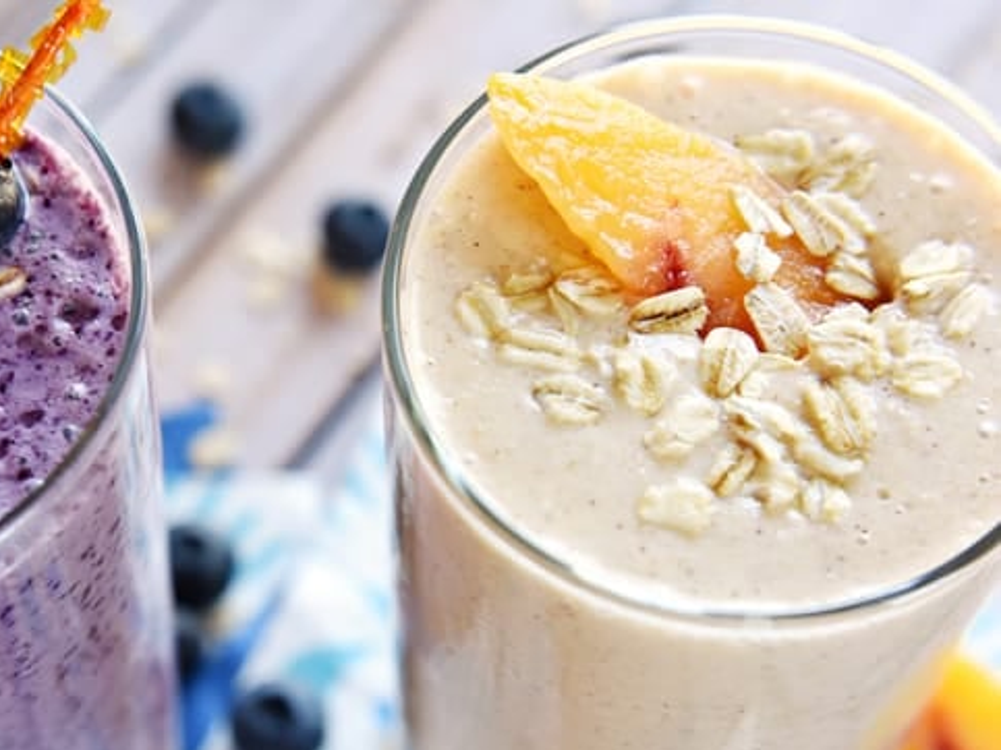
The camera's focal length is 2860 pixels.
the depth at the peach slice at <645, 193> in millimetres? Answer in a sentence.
Along the camera's viewing axis, the peach slice at <645, 193> is 339 mm out.

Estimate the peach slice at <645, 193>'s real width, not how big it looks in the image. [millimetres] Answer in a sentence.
The width of the peach slice at <645, 193> is 18 mm.

